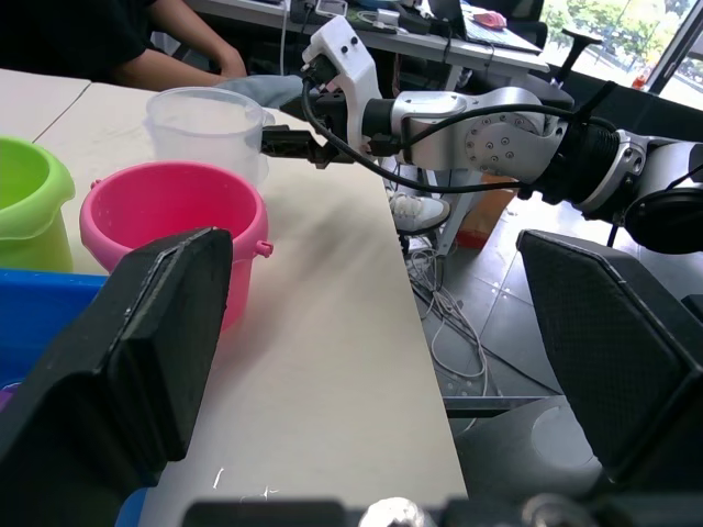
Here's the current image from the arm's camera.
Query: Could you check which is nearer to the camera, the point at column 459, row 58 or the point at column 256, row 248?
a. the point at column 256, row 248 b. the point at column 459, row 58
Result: a
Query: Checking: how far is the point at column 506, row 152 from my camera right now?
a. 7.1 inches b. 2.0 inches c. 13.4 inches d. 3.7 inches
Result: c
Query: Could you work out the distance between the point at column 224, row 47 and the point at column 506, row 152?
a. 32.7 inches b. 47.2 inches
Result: a
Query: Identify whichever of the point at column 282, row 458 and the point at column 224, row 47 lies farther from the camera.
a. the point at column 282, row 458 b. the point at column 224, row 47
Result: b
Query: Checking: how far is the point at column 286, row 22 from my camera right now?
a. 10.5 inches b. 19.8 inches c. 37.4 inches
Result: c
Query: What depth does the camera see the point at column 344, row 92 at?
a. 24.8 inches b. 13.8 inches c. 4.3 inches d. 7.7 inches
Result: b
